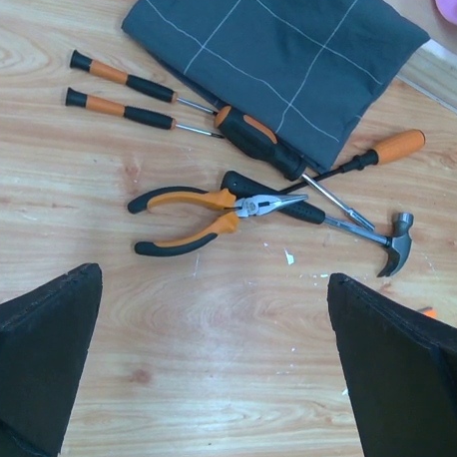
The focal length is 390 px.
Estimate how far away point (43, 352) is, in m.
0.101
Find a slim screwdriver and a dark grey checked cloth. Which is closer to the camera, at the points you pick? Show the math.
Slim screwdriver: pixel (76, 99), depth ~ 32.6 cm
Dark grey checked cloth: pixel (300, 57), depth ~ 37.9 cm
Depths: 32.6 < 37.9
Closer to the camera: slim screwdriver
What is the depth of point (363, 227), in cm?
40.9
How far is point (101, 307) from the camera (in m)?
0.320
